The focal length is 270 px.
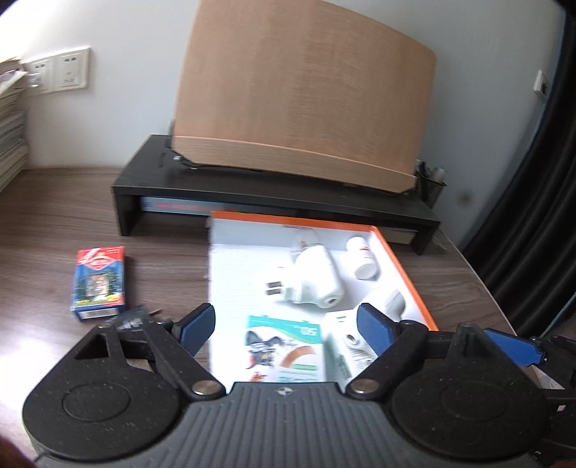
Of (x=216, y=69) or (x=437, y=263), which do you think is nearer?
(x=216, y=69)

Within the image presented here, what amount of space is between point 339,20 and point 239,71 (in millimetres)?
169

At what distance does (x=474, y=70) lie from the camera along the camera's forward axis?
414 millimetres

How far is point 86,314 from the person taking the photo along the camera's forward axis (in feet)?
0.673

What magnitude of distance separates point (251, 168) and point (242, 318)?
0.636 ft

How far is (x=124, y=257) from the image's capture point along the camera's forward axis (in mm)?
287

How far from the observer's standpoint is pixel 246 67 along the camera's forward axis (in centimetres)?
29.4

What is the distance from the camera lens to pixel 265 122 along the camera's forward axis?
1.097 ft

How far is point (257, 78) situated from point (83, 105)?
35.5 cm

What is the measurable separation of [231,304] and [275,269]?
0.078 meters

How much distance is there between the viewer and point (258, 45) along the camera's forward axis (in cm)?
28.2

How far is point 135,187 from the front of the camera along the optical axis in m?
0.273

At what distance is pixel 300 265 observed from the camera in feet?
0.935

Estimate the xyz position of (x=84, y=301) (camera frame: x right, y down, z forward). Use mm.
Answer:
(-200, 55, 207)

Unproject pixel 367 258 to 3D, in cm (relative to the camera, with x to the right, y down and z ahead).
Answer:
(10.4, 1.7, 34.0)

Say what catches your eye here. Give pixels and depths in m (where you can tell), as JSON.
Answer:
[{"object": "white plug-in light", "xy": [317, 281], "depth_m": 0.271}, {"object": "orange-rimmed tray", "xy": [400, 266]}, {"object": "white bottle", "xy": [364, 259], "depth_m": 0.339}, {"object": "black plug adapter", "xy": [135, 319]}, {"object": "green plaster box", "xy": [283, 346], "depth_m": 0.217}]

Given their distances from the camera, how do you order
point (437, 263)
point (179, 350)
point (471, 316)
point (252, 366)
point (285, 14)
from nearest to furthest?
1. point (179, 350)
2. point (252, 366)
3. point (285, 14)
4. point (471, 316)
5. point (437, 263)

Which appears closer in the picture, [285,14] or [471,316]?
[285,14]
